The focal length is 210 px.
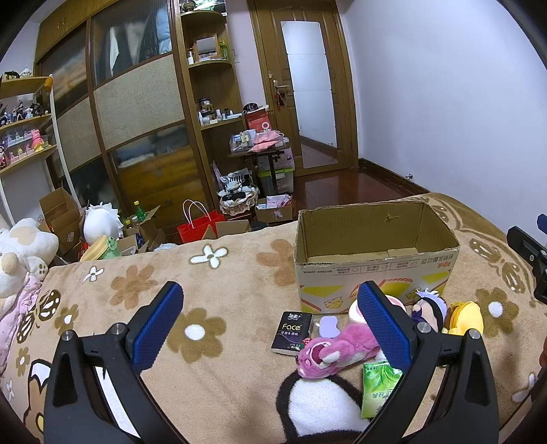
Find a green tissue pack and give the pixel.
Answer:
[379, 389]

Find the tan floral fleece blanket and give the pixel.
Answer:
[219,283]

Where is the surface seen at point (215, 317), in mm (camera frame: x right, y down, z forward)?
(-96, 163, 330)

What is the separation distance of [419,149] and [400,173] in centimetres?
34.0

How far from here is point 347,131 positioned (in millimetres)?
1955

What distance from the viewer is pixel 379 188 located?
170.0 centimetres

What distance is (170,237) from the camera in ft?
4.61

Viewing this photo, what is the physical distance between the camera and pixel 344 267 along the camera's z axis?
0.24m

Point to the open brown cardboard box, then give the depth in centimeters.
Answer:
(373, 253), 38.9 centimeters

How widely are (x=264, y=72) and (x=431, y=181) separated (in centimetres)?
167.2

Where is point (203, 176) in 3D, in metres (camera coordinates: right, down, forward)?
(-0.449, -0.311, 1.336)

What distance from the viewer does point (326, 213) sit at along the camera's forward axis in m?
0.36

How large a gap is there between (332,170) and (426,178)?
1.08 metres

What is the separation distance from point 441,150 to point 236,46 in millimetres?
1867

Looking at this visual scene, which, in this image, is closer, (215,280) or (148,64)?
(215,280)

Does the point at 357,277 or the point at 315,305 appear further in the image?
the point at 315,305

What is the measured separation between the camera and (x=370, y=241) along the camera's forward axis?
0.38 m

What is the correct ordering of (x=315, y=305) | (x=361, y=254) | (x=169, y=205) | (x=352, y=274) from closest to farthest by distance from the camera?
(x=352, y=274) < (x=315, y=305) < (x=361, y=254) < (x=169, y=205)

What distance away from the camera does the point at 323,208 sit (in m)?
0.36

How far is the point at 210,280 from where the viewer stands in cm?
41.6
